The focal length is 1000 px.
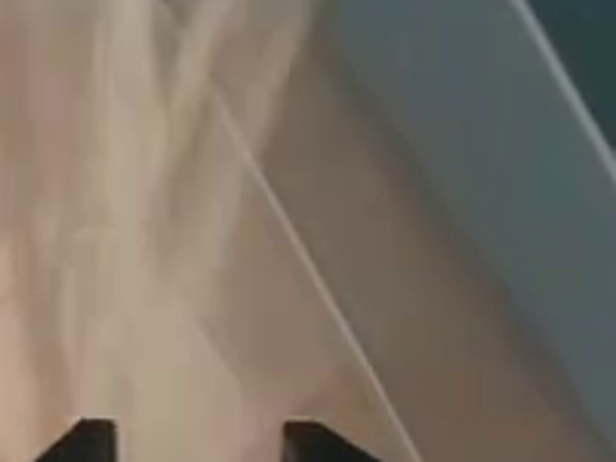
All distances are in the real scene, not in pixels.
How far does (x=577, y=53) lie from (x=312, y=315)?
75 millimetres

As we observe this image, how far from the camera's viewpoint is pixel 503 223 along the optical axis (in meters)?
0.181

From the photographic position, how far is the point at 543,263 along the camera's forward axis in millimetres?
181

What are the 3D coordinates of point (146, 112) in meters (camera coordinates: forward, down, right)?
(0.157, -0.019, -0.026)

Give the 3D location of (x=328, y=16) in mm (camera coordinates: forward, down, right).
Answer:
(179, -37, 2)

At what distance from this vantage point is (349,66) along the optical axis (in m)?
0.179

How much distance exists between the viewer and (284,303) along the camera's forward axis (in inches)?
6.34

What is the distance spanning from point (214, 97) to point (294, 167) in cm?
1.8

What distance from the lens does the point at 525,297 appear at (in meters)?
0.183

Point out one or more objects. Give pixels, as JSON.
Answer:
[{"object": "blurred cream-white cable", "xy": [155, 93]}]

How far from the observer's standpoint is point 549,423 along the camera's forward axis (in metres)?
0.183

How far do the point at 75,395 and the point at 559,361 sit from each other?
0.290 ft

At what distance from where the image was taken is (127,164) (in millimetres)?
153

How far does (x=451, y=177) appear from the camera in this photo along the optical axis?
181 mm
